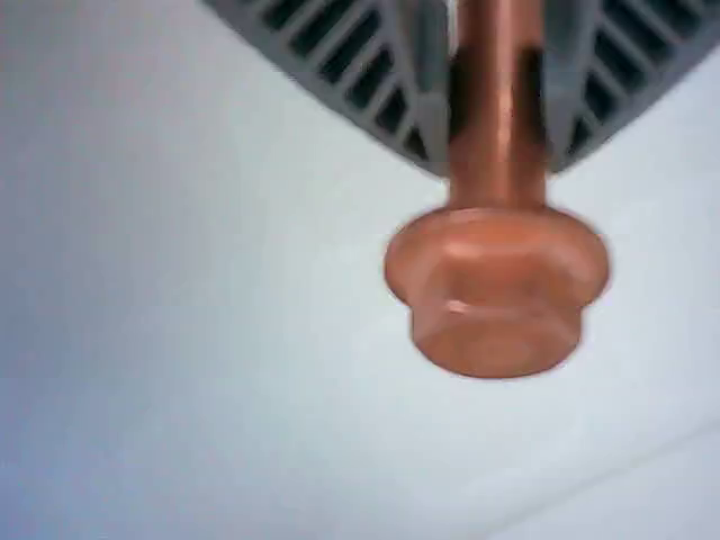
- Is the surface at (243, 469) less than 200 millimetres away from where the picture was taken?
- No
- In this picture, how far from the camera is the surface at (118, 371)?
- Roughly 293 millimetres
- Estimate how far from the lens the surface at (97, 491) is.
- Roughly 282 millimetres
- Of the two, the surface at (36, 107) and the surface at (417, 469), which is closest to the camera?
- The surface at (417, 469)
